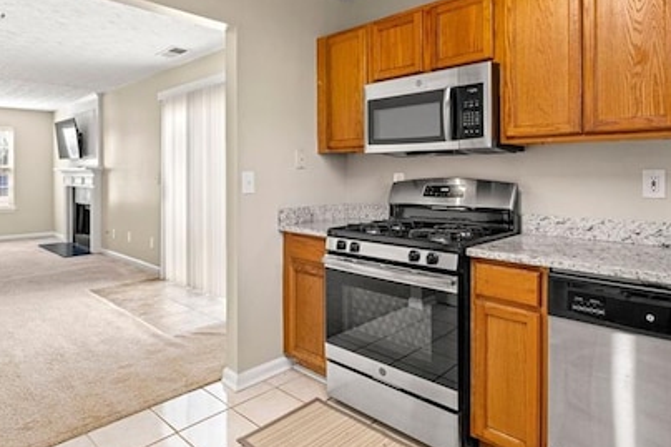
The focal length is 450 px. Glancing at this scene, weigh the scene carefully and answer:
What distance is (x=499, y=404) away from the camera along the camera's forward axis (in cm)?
204

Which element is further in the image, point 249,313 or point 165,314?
point 165,314

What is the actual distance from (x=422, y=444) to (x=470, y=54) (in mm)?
1945

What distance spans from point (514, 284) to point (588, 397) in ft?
1.52

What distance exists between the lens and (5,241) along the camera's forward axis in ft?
26.5

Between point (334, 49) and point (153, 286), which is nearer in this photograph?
point (334, 49)

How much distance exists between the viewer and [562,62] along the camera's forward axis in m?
2.06

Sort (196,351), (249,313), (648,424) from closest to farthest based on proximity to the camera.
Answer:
(648,424) → (249,313) → (196,351)

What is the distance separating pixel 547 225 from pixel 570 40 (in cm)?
93

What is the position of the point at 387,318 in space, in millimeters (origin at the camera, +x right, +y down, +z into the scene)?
(256, 463, 2331)

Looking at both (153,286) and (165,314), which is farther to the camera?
(153,286)

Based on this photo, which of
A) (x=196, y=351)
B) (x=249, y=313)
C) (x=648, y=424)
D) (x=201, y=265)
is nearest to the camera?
(x=648, y=424)

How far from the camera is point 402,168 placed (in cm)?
305

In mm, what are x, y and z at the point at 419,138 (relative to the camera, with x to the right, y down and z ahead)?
(460, -482, 2493)

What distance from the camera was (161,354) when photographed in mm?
3247

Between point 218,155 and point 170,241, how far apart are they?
5.10 ft

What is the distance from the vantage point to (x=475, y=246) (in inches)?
81.2

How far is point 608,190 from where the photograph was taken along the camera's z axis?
2261 mm

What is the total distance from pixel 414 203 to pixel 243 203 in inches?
42.8

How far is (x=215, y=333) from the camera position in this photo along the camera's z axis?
369 cm

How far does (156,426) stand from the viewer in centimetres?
236

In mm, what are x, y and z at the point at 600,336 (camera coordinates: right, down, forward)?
(954, 398, 1726)

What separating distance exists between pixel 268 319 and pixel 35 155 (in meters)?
7.92
